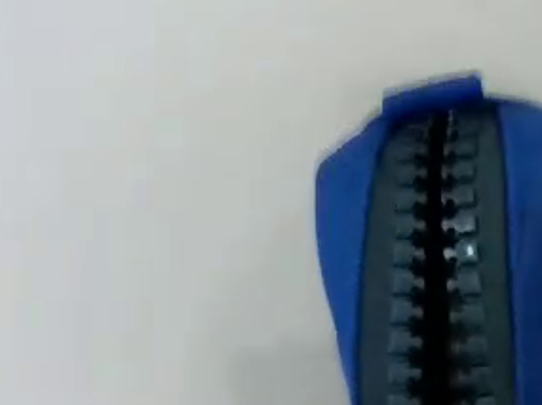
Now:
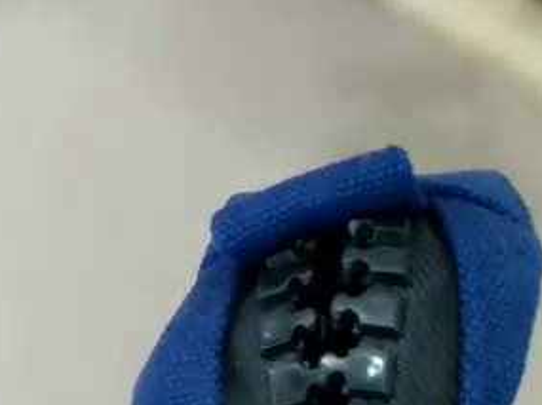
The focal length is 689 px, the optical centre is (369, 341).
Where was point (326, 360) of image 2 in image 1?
moved
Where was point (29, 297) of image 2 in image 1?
[180, 155]
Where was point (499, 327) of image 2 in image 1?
on the gripper
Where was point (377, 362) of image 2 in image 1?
moved
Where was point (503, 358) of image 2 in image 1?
on the gripper
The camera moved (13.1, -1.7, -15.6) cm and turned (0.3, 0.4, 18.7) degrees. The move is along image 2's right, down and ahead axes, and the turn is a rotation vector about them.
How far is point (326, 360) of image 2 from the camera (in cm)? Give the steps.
In image 1: it moved, so can't triangulate
Depth by eye ≈ 8.8 cm
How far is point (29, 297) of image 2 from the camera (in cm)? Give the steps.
In image 1: (180, 155)
Lens distortion: too large to triangulate
Depth by eye ≈ 43.4 cm
